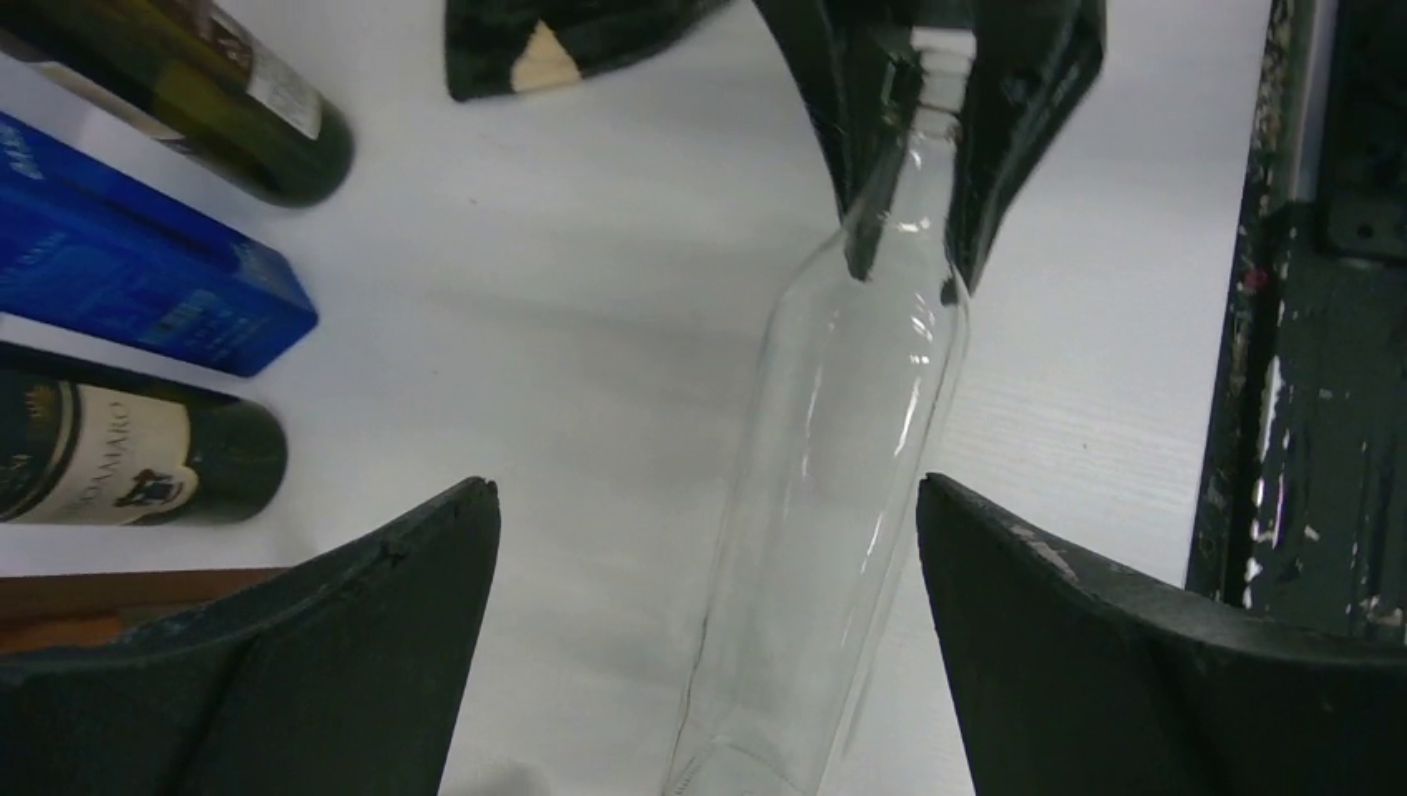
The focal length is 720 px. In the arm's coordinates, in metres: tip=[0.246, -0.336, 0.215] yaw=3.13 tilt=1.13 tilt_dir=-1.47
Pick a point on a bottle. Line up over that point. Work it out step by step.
Bottle: pixel (133, 448)
Where the gripper would land: (805, 534)
Error right in the picture ≈ -0.283 m
Error up in the picture ≈ 0.036 m
Picture right, in the arm's axes = (cos(yaw), sin(yaw)) = (cos(3.13), sin(3.13)) = (-1.000, 0.012)
Picture up, in the arm's axes = (-sin(yaw), cos(yaw)) = (-0.012, -1.000)
Move = error right × picture right + error up × picture up = -0.283 × (-1.000, 0.012) + 0.036 × (-0.012, -1.000) = (0.283, -0.039) m
Goal = tip + move = (0.246, -0.336) + (0.283, -0.039) = (0.529, -0.375) m
Length of the move = √(0.283² + (-0.039)²) = 0.286 m
Lined up before the move (within 0.02 m)? 0.286 ≥ 0.02, so no
